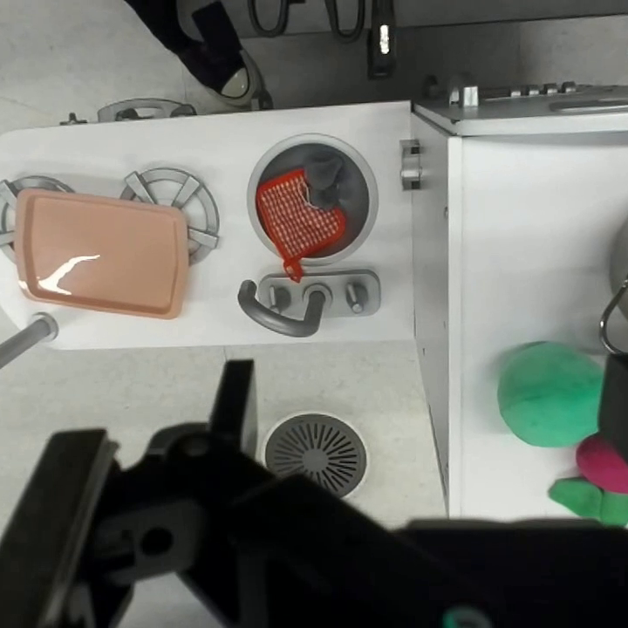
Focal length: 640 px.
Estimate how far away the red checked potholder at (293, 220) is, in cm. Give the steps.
Physical size ≈ 11.2 cm
Edge pixels: (260, 185), (320, 249)
Apparent size = √((320 - 260)² + (249 - 185)²) = 88 px
Distance = focal length · physical size / apparent size = 640 · 11.2 / 88 = 81.5 cm
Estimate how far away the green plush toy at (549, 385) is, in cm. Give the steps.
Physical size ≈ 7.0 cm
Edge pixels: (543, 446), (554, 342)
Apparent size = √((554 - 543)² + (446 - 342)²) = 105 px
Distance = focal length · physical size / apparent size = 640 · 7.0 / 105 = 42.7 cm
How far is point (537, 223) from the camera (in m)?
0.412
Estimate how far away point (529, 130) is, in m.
0.370
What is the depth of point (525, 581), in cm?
8.5
